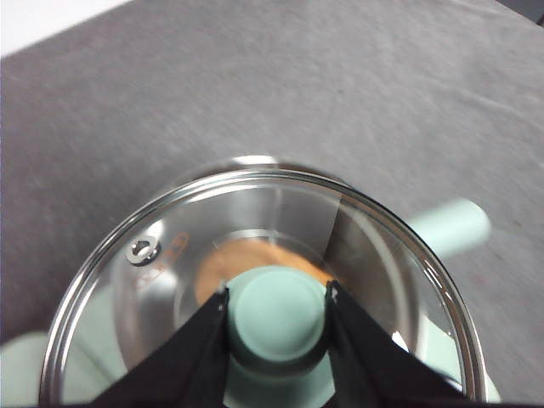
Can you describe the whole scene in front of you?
A round glass lid with a metal rim and a mint-green knob is in front of me, with my dark gripper fingers on either side of the knob. Something orange shows through the glass, and a mint-green handle sticks out to the right. The surface behind is grey.
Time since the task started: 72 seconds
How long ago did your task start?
My task started 72 seconds ago.
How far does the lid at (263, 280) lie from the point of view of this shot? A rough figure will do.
110 mm, roughly.
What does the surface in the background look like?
Mottled dark grey
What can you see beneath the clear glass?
Something orange
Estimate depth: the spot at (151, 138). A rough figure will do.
That's 404 mm.
